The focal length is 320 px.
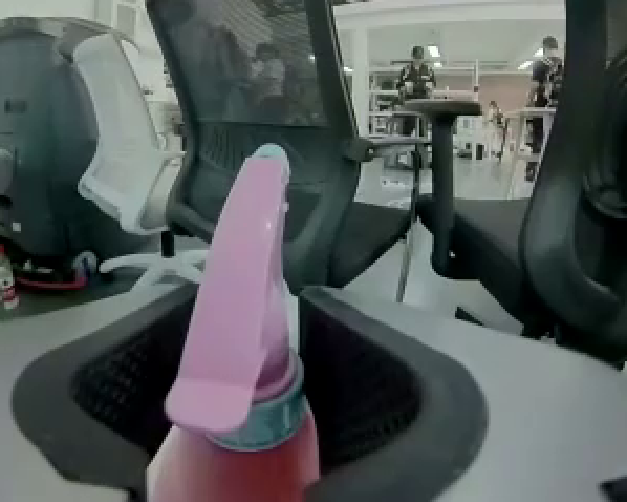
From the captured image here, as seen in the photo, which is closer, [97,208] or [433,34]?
[97,208]

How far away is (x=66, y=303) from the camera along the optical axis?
936mm

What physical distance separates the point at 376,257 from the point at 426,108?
31.1 cm

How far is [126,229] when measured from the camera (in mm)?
749

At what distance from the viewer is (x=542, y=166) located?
1.361ft

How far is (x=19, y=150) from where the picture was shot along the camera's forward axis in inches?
31.42

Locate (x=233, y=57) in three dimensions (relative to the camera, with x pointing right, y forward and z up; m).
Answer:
(-0.135, 0.480, 0.338)

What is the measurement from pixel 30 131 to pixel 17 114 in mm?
86

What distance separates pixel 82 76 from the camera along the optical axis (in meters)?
0.773

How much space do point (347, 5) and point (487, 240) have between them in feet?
15.284

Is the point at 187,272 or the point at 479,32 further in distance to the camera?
the point at 479,32

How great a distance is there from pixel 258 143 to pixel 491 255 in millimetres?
455

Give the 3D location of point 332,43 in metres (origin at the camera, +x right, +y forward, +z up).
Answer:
(0.037, 0.379, 0.280)

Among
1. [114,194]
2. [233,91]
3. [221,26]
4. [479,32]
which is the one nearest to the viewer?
[221,26]

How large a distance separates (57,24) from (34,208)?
27.66 inches

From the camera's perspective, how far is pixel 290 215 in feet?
1.842

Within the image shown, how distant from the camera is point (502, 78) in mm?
4356

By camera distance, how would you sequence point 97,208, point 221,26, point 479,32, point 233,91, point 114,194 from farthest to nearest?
point 479,32 → point 97,208 → point 114,194 → point 233,91 → point 221,26

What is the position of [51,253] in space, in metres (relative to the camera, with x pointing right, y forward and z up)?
(-0.935, 0.955, -0.074)

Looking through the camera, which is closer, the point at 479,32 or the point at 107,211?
the point at 107,211

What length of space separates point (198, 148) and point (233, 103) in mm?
199

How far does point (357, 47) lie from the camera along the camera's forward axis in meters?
4.071

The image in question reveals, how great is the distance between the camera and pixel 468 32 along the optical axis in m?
3.685
